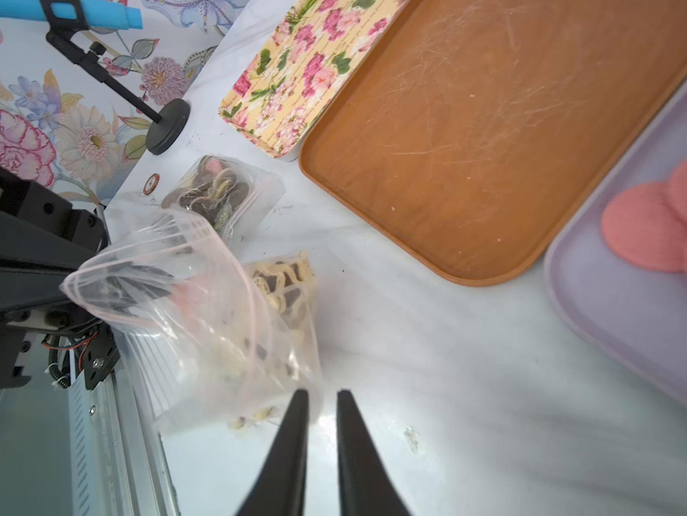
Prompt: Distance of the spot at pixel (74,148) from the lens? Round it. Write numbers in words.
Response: Twenty-one inches

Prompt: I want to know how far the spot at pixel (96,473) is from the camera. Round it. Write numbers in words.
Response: Eleven inches

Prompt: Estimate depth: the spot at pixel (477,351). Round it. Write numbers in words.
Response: Seven inches

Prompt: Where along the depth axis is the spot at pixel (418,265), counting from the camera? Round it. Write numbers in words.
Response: Eight inches

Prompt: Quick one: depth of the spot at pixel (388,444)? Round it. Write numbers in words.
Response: Seven inches

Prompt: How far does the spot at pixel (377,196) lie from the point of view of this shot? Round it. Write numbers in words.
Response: Nine inches

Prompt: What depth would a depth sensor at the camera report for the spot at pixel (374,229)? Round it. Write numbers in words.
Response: Nine inches

